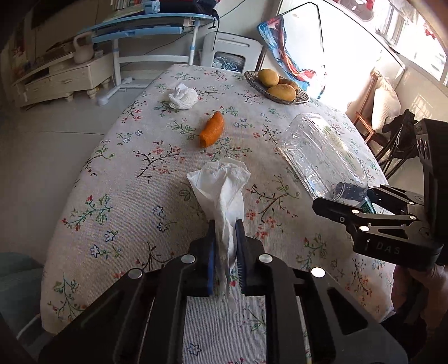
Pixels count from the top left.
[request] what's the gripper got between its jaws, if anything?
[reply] There's a crumpled white tissue between the jaws.
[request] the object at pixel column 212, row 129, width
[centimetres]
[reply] Approx. 2.1cm.
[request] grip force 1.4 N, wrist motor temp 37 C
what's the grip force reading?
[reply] The grip force reads 1.4 N.
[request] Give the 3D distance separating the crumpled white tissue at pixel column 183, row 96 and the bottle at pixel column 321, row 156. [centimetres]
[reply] Approx. 18.9cm.
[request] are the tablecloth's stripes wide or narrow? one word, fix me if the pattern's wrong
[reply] Floral
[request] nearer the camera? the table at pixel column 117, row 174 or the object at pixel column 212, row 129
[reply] The table.
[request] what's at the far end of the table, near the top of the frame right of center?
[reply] It's a shallow basket or bowl with several round yellowish-brown items in it.
